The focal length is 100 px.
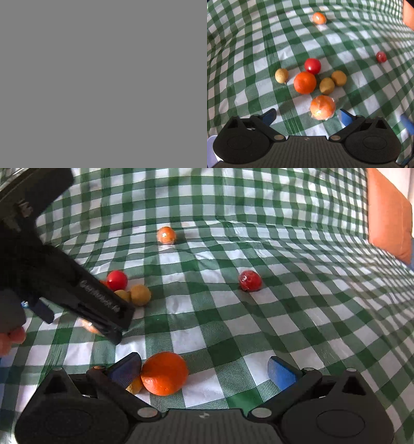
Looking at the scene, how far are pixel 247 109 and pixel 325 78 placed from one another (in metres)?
0.16

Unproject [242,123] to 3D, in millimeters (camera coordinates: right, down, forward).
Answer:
(-60, 35, 69)

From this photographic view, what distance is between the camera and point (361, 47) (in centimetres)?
20.3

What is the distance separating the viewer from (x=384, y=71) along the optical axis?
7.16 inches

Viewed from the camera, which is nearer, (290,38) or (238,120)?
(238,120)

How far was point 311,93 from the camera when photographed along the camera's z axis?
0.17 m

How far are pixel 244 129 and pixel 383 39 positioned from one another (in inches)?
15.36

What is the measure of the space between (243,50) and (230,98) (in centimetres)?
13.2

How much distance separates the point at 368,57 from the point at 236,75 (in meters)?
0.32

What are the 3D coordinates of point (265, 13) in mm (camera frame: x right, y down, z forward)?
(-149, -254, 240)

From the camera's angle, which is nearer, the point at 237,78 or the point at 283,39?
the point at 237,78

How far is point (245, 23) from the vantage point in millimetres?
233

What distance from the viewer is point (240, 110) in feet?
0.50

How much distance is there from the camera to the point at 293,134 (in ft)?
0.46

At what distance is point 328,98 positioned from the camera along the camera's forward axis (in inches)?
5.24

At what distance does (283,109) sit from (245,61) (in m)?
0.15

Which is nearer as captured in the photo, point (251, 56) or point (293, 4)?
point (251, 56)

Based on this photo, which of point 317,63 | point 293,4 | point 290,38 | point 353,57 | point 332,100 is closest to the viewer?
point 332,100

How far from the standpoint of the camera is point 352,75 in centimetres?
17.8

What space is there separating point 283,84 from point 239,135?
129 millimetres

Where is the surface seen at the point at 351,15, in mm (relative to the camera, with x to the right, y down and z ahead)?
(162, -262, 259)

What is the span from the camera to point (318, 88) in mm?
169

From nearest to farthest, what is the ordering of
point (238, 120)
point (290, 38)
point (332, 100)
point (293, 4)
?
point (238, 120)
point (332, 100)
point (290, 38)
point (293, 4)
